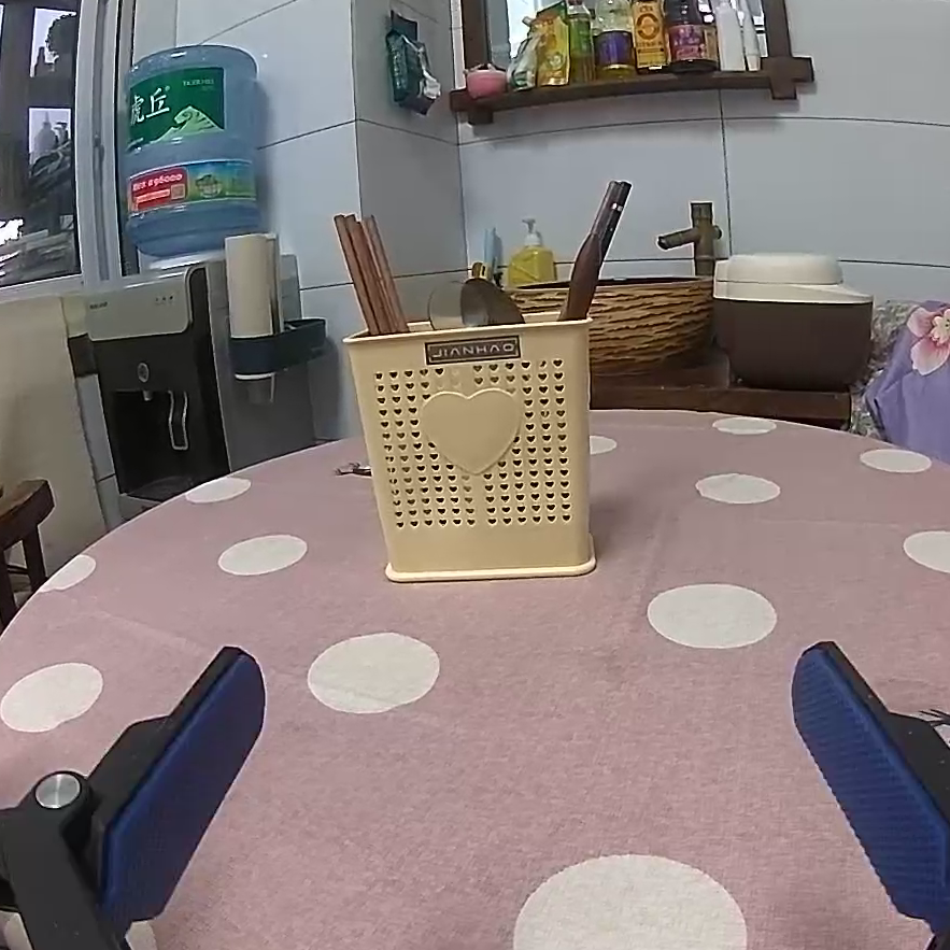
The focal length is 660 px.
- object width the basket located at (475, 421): 13 cm
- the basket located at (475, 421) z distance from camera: 38 cm
